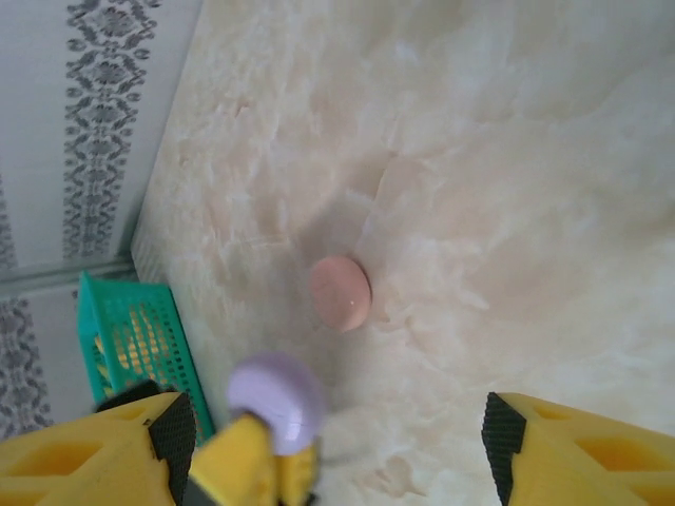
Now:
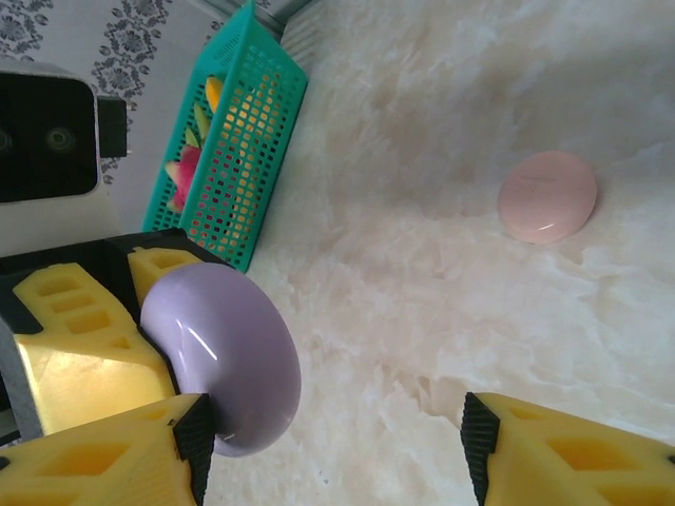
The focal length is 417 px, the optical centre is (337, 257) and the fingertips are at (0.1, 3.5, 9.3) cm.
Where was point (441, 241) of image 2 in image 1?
[316, 356]
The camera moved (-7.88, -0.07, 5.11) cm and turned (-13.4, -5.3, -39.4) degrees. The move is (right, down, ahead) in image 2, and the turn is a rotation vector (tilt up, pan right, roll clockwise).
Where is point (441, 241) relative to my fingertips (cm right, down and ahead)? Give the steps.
Same point in image 1: (316, 356)
Lens distortion: small
With the camera's turn undone = (316, 356) rotated by (13.4, 5.3, 39.4) degrees = (327, 242)
Disparity in x = 327 - 441 = -114 px
Pixels from centre = 327 - 337 = -10 px
Depth = (focal length · move right - pixels from centre · move ahead) / disparity = (417 · (-7.88) - (-10) · 5.11) / (-114) = (-3285.96 - (-51.1)) / (-114) = -3234.86 / (-114) = 28.4 cm
Right of the camera = (x - centre x) · depth / focal length = (441 - 337) · 28.4 / 417 = 7.1 cm
Down from the camera = (y - centre y) · depth / focal length = (241 - 257) · 28.4 / 417 = -1.1 cm
Offset = (right, down, depth) - fingertips = (7.1, -1.1, 28.4) - (0.1, 3.5, 9.3) = (7.0, -4.6, 19.1) cm
Would closing now pinch that exact spot? no
